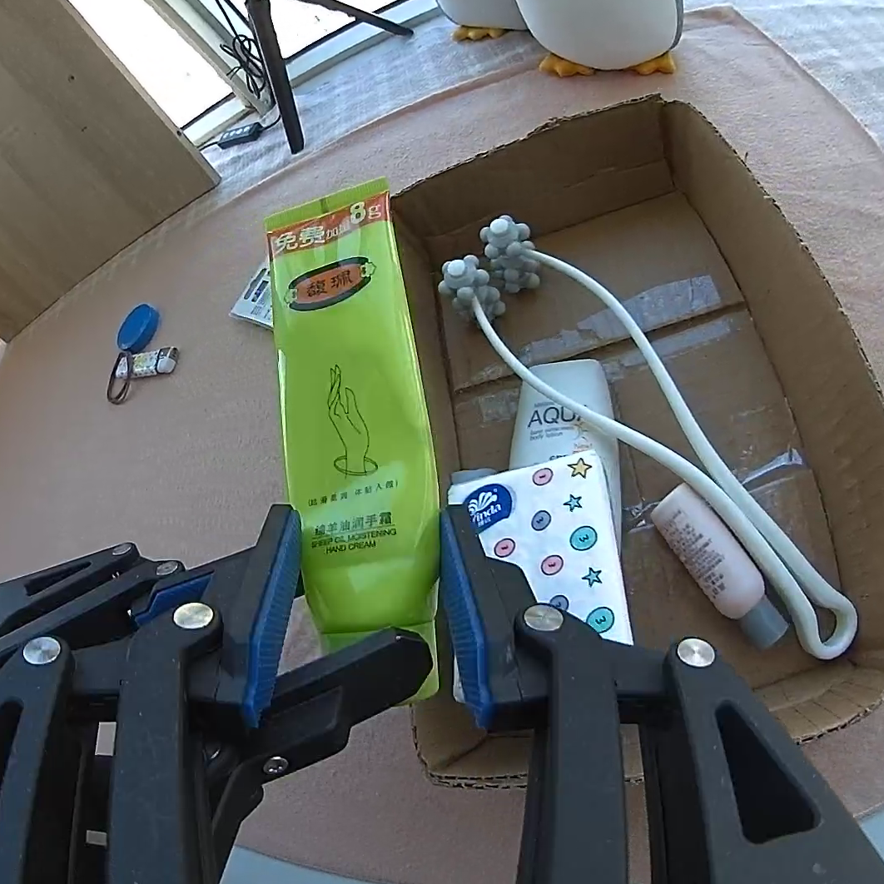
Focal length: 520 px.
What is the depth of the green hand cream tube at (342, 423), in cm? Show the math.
True size ≈ 4.0 cm
Edges: (281, 433), (427, 410)
Size in the image = √((427 - 281)² + (433 - 410)²) = 148 px
Distance from the camera = focal length · true size / size in the image = 520 · 4.0 / 148 = 14.1 cm
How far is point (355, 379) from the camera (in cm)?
13.6
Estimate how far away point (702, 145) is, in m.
0.18
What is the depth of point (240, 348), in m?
0.37
